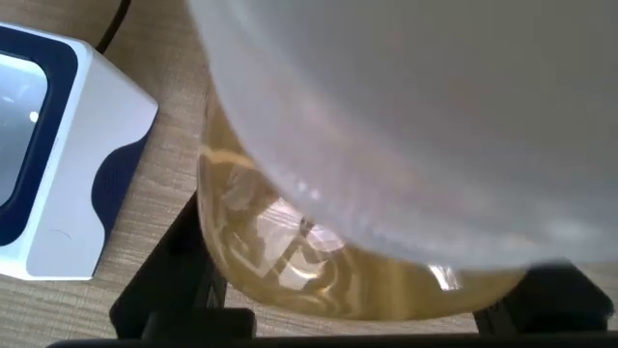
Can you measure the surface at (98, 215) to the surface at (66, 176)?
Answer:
About 2.8cm
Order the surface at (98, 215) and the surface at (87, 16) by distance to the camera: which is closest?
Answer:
The surface at (98, 215)
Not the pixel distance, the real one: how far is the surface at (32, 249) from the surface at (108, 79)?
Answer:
About 8.7cm
